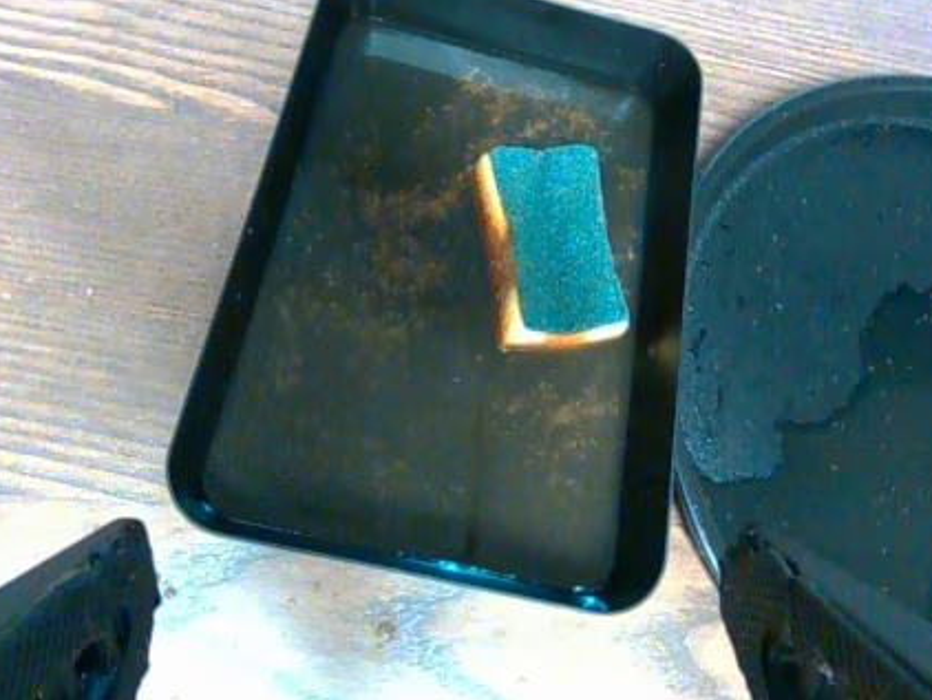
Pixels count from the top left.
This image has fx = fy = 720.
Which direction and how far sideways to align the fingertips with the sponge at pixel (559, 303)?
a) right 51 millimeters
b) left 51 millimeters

a) right 51 millimeters

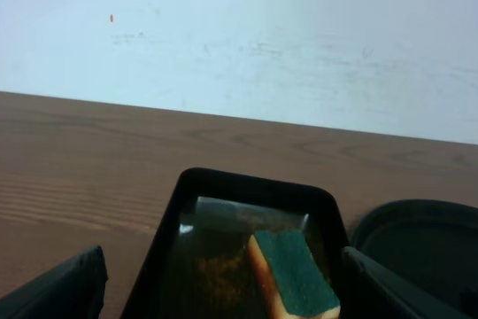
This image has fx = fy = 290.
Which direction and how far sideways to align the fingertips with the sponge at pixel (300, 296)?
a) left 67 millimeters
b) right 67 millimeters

b) right 67 millimeters

